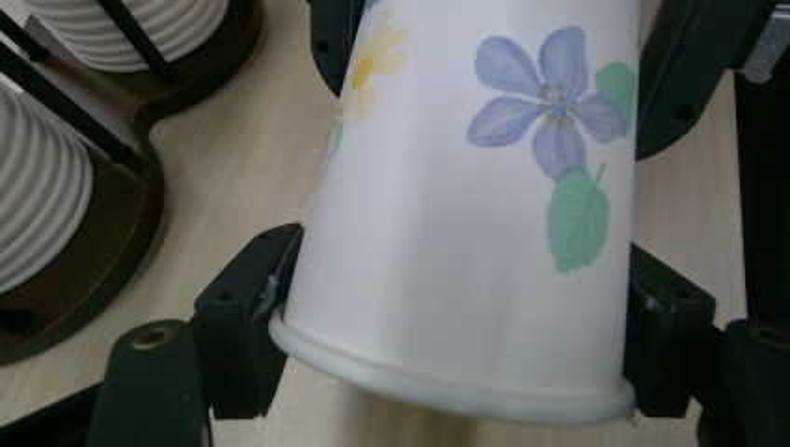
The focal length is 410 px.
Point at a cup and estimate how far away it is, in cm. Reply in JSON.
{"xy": [448, 213], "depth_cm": 4.9}
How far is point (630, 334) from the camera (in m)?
0.06
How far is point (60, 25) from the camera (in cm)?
14.9
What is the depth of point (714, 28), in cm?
6.4
